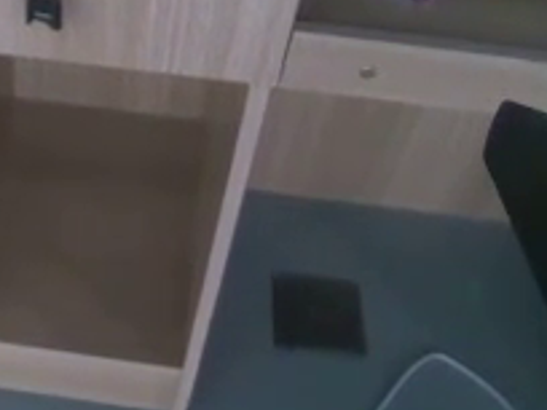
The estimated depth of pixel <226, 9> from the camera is 0.577 m.
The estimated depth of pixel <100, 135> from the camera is 1.106 m.
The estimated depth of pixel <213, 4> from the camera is 0.573 m.
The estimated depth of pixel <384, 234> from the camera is 1.261 m.
